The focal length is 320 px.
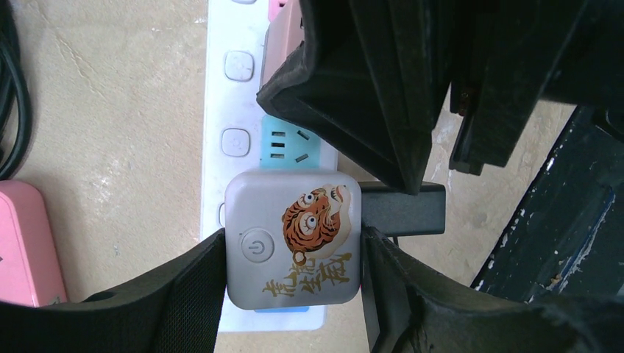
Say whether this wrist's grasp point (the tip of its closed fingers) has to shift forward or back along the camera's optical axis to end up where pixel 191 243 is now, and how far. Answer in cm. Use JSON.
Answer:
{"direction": "forward", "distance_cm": 6.0}

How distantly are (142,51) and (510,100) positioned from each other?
0.20m

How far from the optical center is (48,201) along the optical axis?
0.19m

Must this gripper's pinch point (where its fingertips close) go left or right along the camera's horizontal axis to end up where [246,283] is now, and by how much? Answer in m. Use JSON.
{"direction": "left", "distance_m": 0.020}

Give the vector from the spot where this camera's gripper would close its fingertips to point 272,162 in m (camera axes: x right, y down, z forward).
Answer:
(-0.017, -0.033, 0.029)

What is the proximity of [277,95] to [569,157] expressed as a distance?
0.795 ft

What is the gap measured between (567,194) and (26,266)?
1.183 feet

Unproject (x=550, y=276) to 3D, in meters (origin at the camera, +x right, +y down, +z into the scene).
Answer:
(0.185, 0.077, 0.248)

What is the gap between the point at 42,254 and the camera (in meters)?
0.18

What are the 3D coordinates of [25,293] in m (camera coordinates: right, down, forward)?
(-0.157, 0.061, 0.168)

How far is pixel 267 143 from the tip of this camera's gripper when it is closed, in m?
0.06

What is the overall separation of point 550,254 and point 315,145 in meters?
0.21

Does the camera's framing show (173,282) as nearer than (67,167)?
Yes

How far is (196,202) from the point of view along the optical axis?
206 millimetres

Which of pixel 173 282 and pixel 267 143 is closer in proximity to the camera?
pixel 173 282

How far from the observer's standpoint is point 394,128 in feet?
0.23

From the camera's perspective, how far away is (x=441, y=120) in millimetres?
226

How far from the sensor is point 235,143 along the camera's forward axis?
0.18 meters

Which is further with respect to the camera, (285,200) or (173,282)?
(285,200)

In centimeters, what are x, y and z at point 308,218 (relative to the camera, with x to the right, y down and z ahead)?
(-0.3, 1.5, 12.6)

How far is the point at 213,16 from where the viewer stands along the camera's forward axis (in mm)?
170

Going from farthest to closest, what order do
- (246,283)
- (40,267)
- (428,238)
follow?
(428,238)
(40,267)
(246,283)

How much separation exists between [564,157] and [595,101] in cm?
22.1

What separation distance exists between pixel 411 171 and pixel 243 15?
0.439 feet

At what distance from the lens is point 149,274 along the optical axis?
0.09 meters

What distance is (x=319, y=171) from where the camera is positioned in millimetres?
133

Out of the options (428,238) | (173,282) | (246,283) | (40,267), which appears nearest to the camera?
(173,282)
